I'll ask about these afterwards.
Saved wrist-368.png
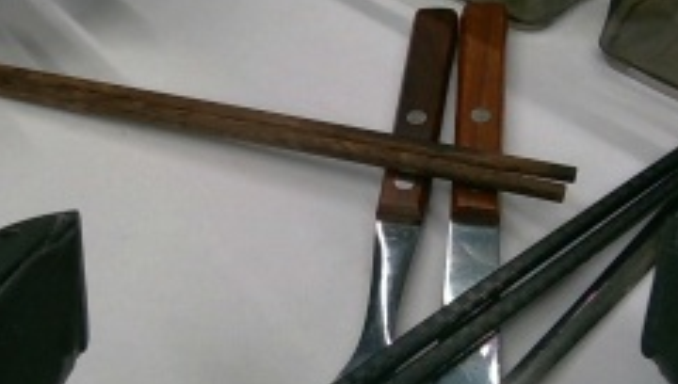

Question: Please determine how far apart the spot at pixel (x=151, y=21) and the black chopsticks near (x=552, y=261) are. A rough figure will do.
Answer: 8in

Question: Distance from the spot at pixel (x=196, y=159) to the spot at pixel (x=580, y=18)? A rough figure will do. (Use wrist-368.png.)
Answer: 6in

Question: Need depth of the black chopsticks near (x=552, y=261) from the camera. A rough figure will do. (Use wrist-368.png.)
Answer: 6in

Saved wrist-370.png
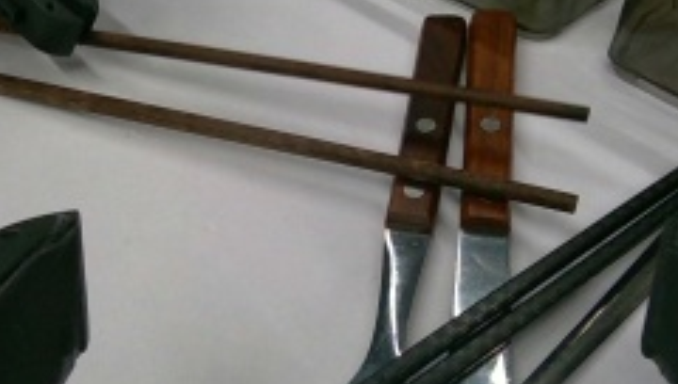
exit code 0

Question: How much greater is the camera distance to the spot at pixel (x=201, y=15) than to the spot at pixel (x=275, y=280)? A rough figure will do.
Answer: 4in

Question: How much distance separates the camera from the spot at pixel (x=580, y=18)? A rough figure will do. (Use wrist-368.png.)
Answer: 9in

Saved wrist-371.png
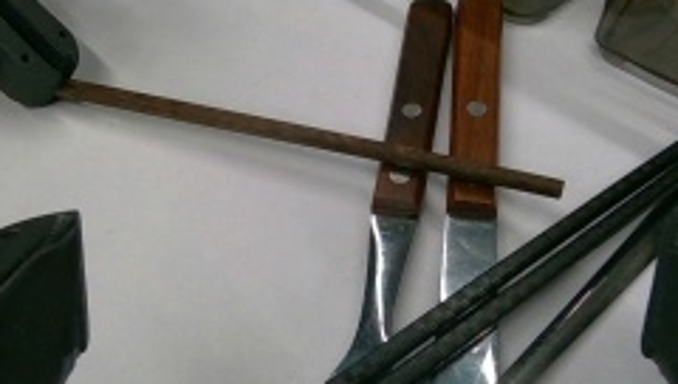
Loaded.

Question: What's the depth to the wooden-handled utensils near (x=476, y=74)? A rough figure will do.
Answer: 8in

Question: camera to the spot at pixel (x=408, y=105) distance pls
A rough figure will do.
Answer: 7in

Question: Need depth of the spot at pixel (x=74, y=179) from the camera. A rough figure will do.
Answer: 7in

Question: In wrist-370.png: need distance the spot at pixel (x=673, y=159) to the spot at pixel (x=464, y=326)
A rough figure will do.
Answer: 4in

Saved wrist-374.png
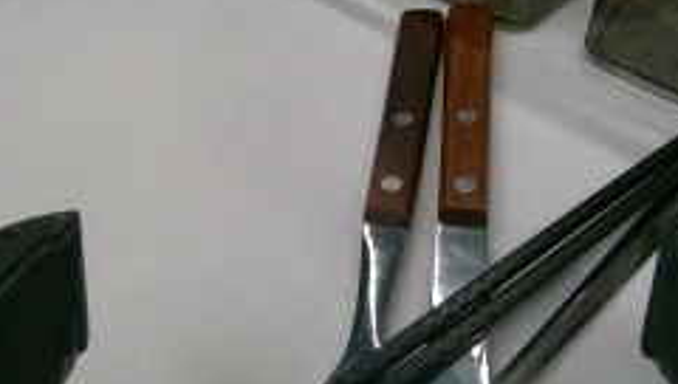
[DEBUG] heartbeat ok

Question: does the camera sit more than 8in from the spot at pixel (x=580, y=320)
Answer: No

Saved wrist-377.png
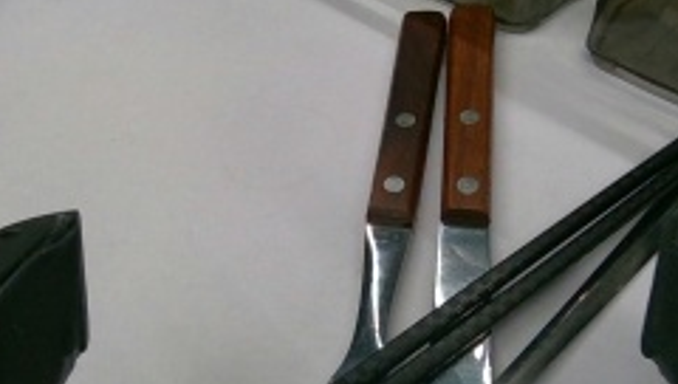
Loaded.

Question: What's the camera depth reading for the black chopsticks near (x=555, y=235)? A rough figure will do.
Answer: 6in

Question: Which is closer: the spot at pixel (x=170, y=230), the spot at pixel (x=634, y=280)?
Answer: The spot at pixel (x=634, y=280)

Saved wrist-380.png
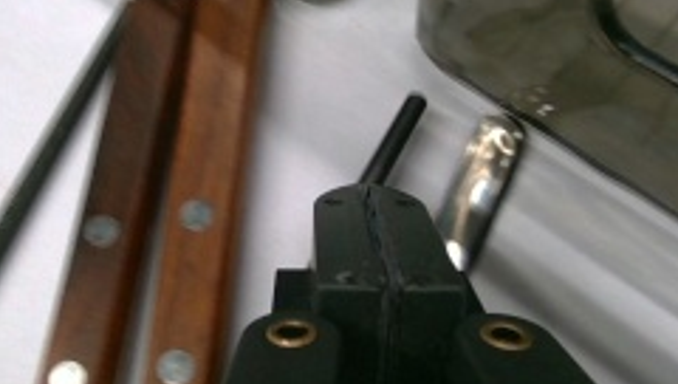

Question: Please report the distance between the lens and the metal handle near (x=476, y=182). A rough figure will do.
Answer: 5in

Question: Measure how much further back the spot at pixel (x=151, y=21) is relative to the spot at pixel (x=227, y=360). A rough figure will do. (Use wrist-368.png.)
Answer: 4in

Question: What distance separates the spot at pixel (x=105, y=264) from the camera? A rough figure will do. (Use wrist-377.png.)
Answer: 7in

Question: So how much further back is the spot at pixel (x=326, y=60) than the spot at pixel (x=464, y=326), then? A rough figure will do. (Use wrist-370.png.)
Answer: 3in

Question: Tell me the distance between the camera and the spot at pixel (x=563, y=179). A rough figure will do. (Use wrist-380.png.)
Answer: 5in

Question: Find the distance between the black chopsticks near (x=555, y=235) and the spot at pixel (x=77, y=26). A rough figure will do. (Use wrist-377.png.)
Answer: 9in

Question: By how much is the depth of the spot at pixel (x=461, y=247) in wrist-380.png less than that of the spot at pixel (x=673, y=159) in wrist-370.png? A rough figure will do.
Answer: 3in

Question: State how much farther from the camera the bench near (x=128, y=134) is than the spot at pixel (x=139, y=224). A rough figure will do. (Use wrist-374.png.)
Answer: 1in

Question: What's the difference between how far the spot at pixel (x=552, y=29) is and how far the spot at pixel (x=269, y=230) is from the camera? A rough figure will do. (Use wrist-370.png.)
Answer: 2in

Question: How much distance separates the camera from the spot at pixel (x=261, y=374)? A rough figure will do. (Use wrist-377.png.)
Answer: 6in

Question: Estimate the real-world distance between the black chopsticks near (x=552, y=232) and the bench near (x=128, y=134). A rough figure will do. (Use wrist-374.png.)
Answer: 6in

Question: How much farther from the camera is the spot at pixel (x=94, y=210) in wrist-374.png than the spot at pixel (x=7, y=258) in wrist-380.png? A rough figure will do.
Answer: 3in

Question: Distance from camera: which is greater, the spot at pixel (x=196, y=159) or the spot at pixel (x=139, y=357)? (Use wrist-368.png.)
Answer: The spot at pixel (x=196, y=159)

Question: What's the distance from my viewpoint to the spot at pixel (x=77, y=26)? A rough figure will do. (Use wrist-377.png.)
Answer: 10in

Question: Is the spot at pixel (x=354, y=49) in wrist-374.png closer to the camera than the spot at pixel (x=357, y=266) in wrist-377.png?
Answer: No

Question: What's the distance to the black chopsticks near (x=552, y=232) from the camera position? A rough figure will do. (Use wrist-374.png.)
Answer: 6in

